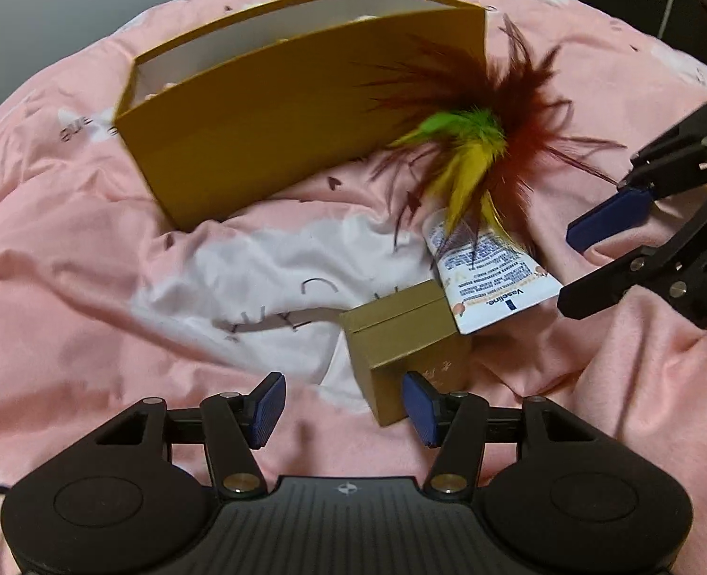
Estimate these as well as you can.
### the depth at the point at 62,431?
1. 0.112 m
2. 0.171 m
1

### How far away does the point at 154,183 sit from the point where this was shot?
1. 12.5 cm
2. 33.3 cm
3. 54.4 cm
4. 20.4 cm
4

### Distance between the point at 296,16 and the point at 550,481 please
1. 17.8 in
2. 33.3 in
1

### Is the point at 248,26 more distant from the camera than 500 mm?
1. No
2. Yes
1

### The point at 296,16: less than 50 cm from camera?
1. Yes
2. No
1

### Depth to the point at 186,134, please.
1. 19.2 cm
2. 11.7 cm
1

